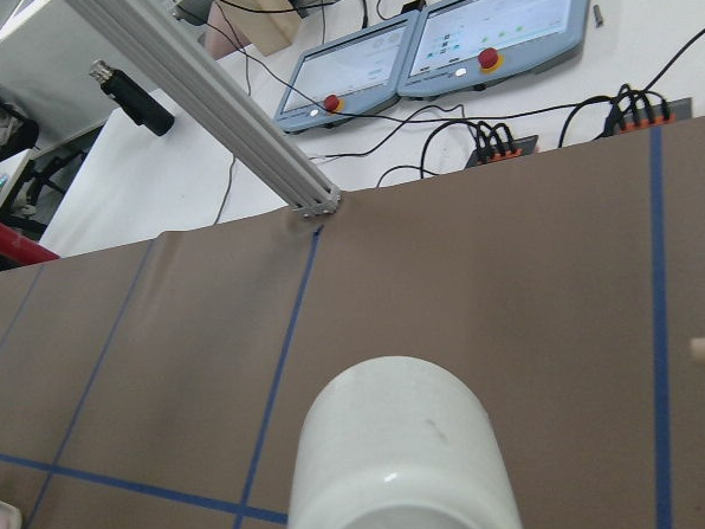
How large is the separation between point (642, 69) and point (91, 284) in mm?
964

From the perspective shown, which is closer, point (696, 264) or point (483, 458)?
point (483, 458)

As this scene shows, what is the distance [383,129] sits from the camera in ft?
3.08

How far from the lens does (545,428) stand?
0.44m

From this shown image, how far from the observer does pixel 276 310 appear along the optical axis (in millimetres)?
699

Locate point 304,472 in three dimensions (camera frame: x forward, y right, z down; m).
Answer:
(0.143, -0.013, 0.055)

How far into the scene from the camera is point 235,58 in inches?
57.26

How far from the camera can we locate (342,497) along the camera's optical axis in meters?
0.13

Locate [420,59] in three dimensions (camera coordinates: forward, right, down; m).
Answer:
(0.931, 0.116, -0.348)

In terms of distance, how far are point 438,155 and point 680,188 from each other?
0.40m

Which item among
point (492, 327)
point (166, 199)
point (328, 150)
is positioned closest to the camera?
point (492, 327)

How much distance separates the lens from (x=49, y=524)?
74.1cm

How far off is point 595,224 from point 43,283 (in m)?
1.10

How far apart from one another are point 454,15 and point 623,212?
0.58 m

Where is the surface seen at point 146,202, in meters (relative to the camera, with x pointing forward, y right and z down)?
(1.317, -0.495, -0.148)

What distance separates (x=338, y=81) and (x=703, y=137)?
696mm

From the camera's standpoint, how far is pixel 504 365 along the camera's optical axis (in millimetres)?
490

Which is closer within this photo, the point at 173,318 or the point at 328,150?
the point at 173,318

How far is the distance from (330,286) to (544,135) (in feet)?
1.15

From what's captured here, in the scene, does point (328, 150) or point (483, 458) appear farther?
point (328, 150)

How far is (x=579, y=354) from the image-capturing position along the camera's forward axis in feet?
1.50

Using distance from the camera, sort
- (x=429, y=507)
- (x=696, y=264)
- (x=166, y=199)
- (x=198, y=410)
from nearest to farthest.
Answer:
(x=429, y=507)
(x=696, y=264)
(x=198, y=410)
(x=166, y=199)

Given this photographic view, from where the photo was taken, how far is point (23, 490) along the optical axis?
81.8cm
